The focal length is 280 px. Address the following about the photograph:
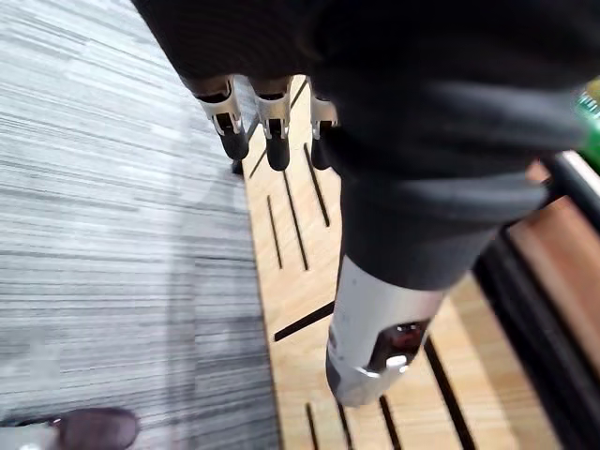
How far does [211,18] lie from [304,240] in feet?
0.268

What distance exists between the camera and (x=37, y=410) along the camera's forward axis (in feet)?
0.321

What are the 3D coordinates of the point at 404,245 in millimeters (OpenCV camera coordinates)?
(19, 2, 54)

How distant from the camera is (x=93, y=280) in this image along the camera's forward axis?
128 millimetres

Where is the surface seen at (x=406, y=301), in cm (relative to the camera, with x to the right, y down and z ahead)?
(2.1, 1.4, 6.0)

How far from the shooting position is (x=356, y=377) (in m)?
0.073

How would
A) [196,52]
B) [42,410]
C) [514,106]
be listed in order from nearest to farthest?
[514,106]
[196,52]
[42,410]

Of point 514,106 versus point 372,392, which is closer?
point 514,106

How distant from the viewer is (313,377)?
10.8cm

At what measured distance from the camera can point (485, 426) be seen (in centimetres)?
5.7

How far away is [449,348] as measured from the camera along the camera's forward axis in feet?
0.209

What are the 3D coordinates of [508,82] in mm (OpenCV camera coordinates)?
(31, -23, 44)

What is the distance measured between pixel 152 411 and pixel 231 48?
0.131 metres

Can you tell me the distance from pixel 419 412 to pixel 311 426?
5.4 cm

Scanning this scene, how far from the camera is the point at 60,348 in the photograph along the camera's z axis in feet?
0.362

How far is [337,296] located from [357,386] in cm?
2.4

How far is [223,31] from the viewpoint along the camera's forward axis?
60 millimetres

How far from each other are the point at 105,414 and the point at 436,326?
12.2 centimetres

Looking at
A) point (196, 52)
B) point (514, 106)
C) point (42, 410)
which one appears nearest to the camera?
point (514, 106)

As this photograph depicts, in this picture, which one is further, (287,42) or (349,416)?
(349,416)

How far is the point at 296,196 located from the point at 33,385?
0.123 metres

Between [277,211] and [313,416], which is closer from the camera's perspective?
[313,416]

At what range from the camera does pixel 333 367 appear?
0.261 feet
